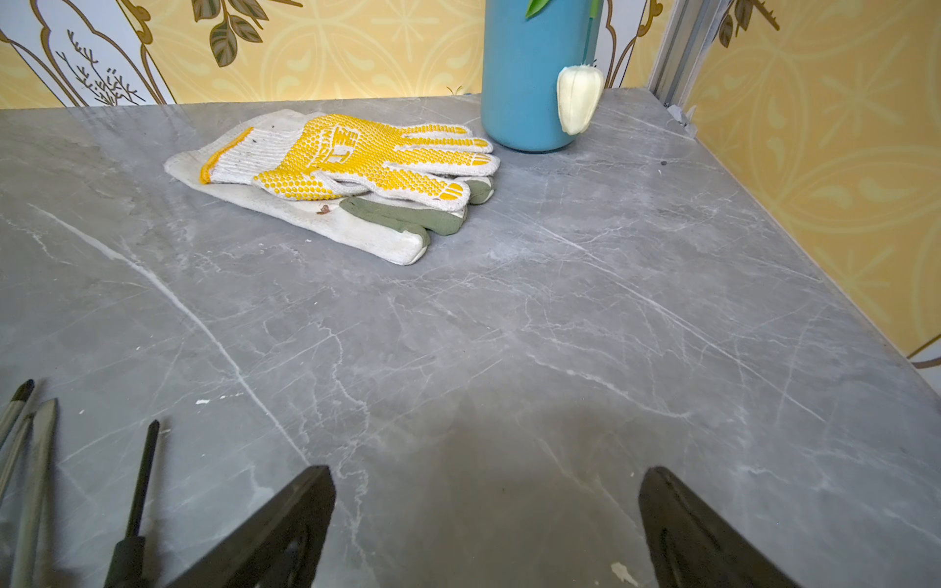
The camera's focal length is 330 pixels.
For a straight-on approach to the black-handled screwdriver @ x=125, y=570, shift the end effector 13.4 cm to the left and 5.4 cm down.
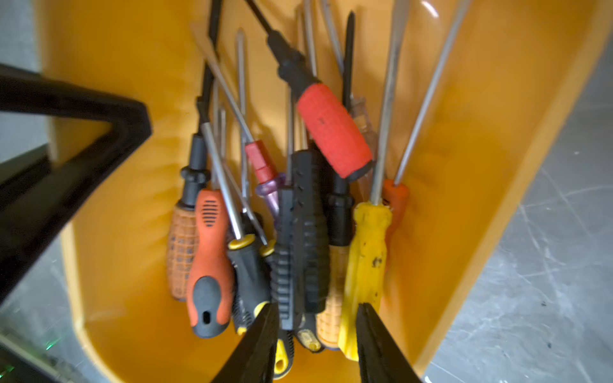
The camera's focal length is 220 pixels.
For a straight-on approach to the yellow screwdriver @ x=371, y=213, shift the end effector 2.8 cm to the right and 3.5 cm up.
